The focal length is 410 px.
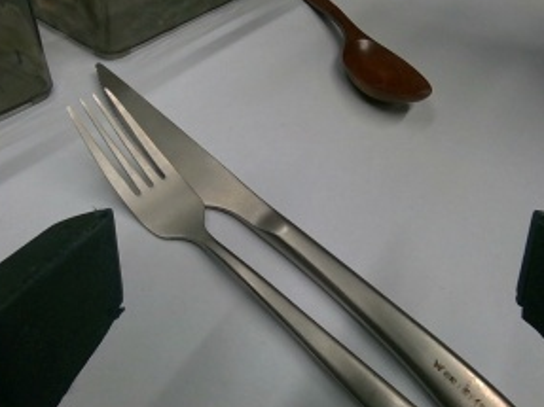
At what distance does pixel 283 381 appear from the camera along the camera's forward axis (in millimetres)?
126

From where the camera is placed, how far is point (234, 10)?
0.27m

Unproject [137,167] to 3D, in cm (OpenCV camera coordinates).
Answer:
(-5.6, -1.5, 17.3)

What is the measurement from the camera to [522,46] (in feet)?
0.98

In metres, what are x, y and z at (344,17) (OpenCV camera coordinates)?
(0.046, -0.118, 0.258)

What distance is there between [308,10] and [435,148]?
14.3 centimetres

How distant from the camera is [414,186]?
18.9 centimetres

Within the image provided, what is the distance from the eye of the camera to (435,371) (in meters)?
0.13

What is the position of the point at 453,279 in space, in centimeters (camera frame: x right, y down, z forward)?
(7.1, 3.0, 15.9)

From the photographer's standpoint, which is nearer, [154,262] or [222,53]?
[154,262]

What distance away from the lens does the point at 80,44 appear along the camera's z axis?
0.22 m

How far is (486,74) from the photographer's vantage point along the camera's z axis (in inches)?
10.38

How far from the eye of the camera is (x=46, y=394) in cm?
6.3

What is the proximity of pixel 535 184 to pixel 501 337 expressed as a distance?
95mm

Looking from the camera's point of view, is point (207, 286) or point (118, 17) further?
point (118, 17)

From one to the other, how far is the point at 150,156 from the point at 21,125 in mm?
58

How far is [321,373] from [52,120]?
6.03 inches

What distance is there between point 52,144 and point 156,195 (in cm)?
5.3

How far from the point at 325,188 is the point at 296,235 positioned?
3.3 cm

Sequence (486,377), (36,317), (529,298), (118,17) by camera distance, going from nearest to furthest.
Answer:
(36,317) < (529,298) < (486,377) < (118,17)

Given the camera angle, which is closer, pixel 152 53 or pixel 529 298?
pixel 529 298

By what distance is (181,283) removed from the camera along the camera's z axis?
142 mm

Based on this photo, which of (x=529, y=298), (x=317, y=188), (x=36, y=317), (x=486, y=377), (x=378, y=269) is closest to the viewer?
(x=36, y=317)
